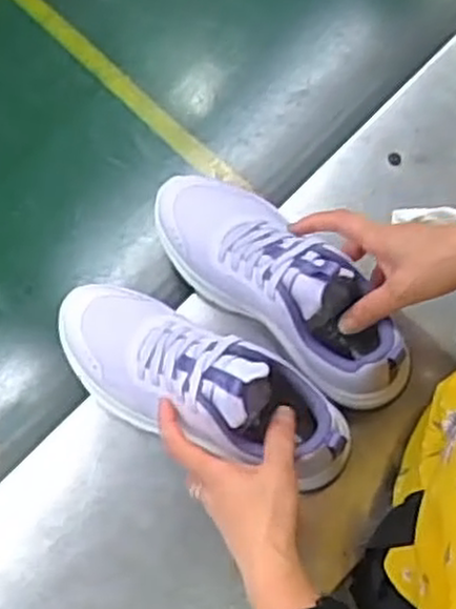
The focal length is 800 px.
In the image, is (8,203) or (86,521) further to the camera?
(8,203)

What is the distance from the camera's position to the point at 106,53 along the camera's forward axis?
0.89 meters

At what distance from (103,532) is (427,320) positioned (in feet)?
1.12

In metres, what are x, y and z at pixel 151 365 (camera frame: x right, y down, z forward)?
(-0.061, 0.049, 0.638)

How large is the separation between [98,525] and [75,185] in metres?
0.34

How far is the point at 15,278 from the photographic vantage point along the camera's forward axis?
0.78 meters

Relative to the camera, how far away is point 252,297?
2.145 feet

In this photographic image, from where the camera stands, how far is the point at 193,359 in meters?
0.61

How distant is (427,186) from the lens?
2.549 feet

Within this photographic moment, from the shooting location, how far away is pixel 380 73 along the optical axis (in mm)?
865

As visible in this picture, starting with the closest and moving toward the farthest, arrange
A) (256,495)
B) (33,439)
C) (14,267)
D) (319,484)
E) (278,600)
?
(278,600), (256,495), (319,484), (33,439), (14,267)

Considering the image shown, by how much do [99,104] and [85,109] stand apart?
15 millimetres

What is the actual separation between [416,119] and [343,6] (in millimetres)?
180

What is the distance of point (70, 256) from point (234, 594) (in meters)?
0.36

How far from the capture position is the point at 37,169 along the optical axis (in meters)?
0.82

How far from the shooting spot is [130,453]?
0.69 meters

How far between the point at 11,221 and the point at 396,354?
41.8cm

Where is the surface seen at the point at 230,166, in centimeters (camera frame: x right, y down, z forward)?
(0.3, -13.6, 81.5)

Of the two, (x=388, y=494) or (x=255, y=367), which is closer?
(x=255, y=367)

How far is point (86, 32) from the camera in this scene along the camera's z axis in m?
0.90

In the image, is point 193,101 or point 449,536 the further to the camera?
point 193,101

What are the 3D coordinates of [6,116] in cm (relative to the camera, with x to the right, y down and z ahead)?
(-22.3, -18.8, 84.1)

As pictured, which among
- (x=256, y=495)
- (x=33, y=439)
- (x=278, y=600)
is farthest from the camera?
(x=33, y=439)
